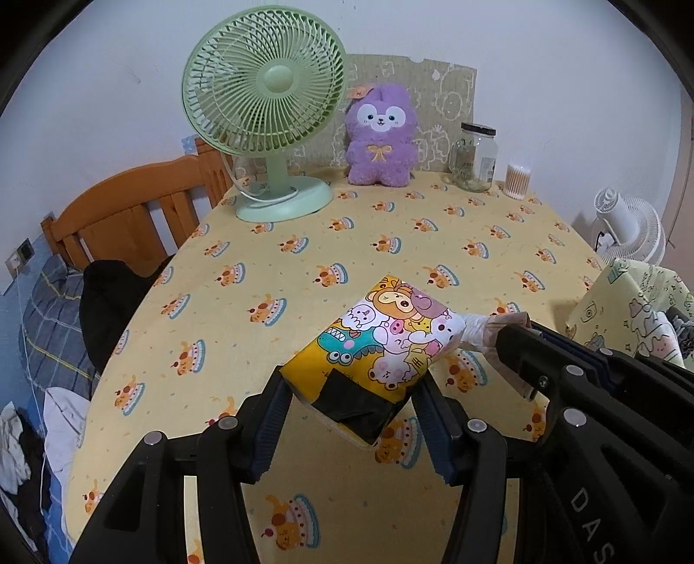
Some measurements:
farther from viewpoint the cotton-swab tub @ x=516, y=179 vs the green desk fan @ x=266, y=108	the cotton-swab tub
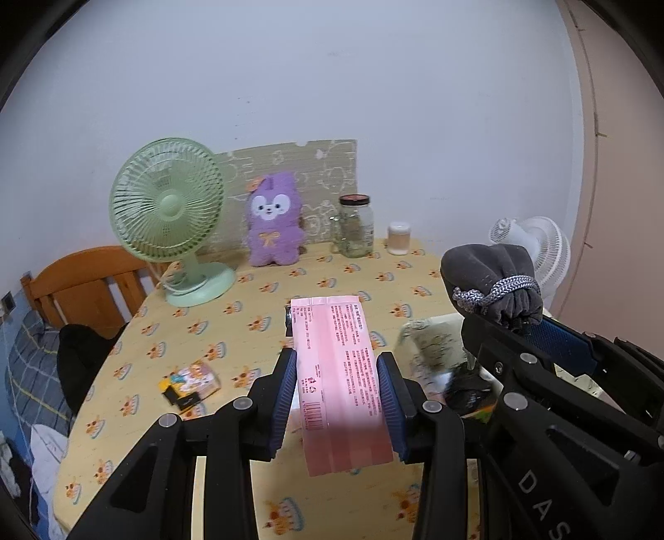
farther from viewpoint the pink packet @ x=338, y=374 vs the patterned board @ x=324, y=166	the patterned board
